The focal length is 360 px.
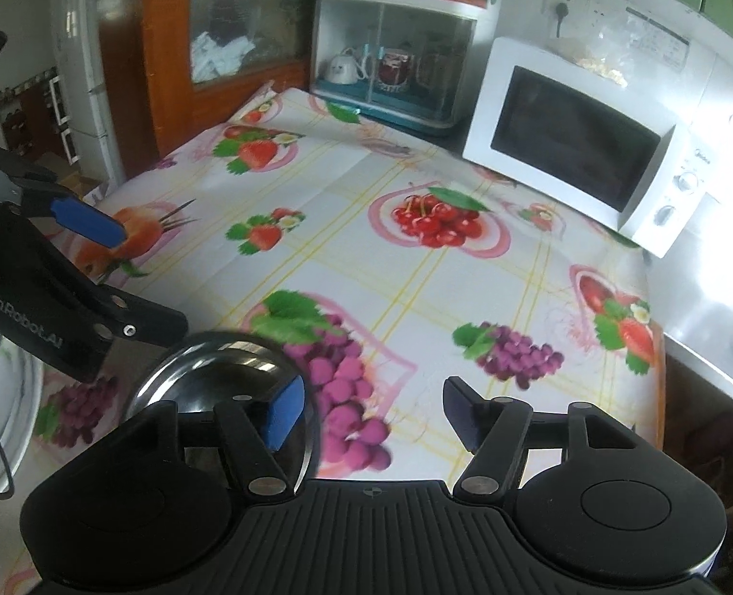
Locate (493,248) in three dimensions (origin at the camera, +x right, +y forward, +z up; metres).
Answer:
(0.157, 0.424, 0.061)

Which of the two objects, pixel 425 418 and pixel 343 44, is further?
pixel 343 44

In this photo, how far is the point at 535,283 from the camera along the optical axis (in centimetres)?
39.4

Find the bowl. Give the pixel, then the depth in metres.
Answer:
(215, 370), 0.200 metres

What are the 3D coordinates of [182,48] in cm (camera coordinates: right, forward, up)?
(-32.0, 44.8, 43.1)

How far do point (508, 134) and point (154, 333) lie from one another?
1.928 feet

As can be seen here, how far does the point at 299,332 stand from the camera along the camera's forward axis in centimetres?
32.1

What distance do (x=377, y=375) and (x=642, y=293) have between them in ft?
1.40

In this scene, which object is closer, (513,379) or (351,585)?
(351,585)

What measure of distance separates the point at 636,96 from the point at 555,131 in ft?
0.52

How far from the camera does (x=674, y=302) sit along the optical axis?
43.9 cm

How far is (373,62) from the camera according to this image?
0.68 m

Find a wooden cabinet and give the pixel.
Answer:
(219,53)

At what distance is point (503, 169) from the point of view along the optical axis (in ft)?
1.88

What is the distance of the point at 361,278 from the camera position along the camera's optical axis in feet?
1.22

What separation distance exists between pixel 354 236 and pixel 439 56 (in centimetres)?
49.5

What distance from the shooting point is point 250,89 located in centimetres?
64.3

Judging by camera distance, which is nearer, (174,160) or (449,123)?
(174,160)

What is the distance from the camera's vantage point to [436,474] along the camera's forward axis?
9.75 inches
